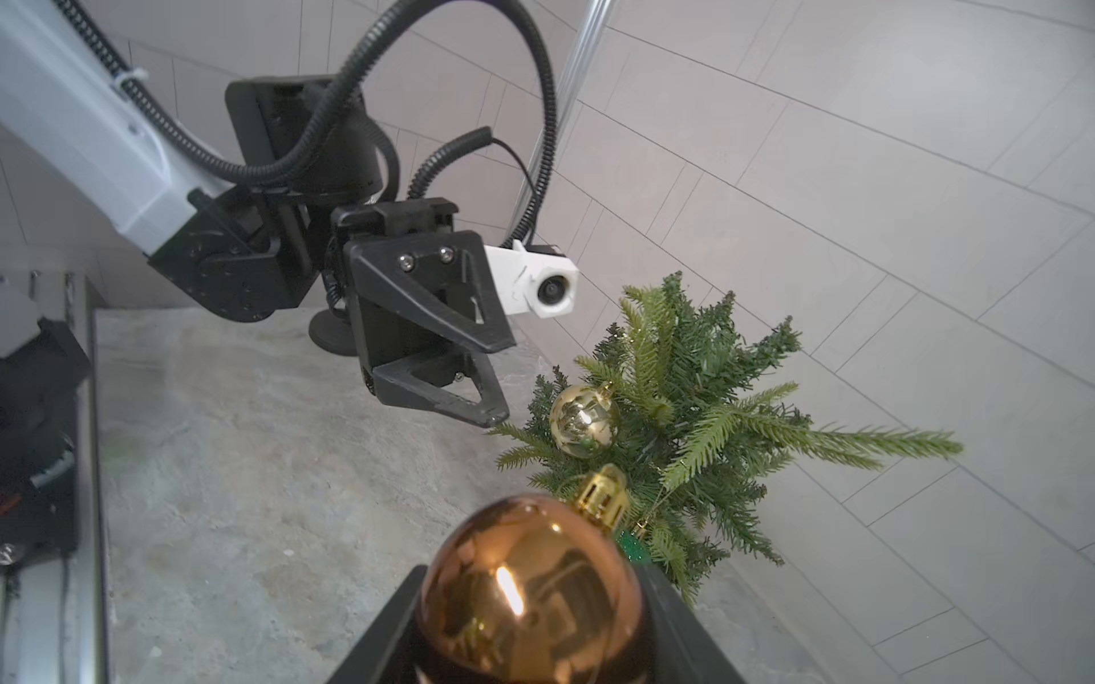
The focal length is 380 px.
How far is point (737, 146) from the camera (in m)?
0.598
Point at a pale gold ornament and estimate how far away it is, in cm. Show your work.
Pixel: (584, 422)
Edge pixels: (549, 421), (612, 420)
Size in the image = √((612 - 549)² + (421 - 420)²) = 63 px
Actual size ≈ 4.9 cm
Distance from the camera = focal length × actual size / size in the image = 380 × 4.9 / 63 = 29.6 cm
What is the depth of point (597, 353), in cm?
33.6
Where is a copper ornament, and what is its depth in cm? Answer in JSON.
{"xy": [528, 592], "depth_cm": 7.0}
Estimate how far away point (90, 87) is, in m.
0.201
